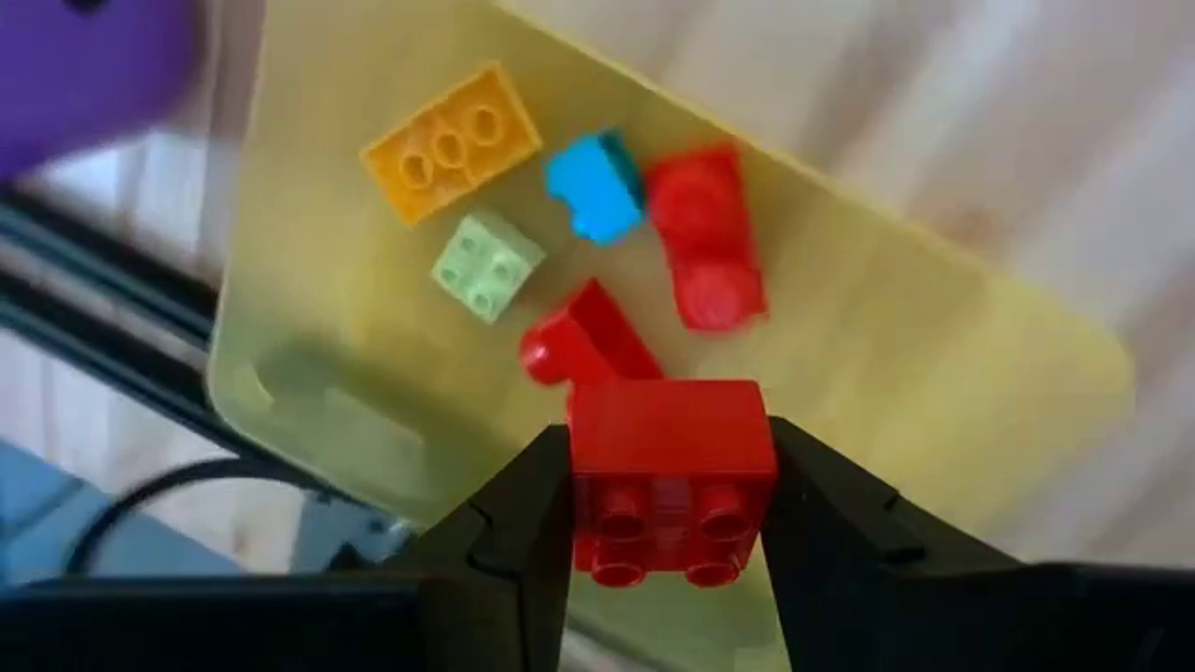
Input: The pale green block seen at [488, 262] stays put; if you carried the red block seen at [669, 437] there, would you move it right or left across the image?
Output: Left
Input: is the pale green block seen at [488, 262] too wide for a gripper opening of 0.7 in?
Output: Yep
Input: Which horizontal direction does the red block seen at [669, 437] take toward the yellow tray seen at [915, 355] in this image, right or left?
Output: Right
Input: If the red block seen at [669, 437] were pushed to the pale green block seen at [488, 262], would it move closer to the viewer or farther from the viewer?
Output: Farther
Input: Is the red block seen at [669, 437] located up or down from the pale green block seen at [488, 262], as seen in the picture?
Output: Down
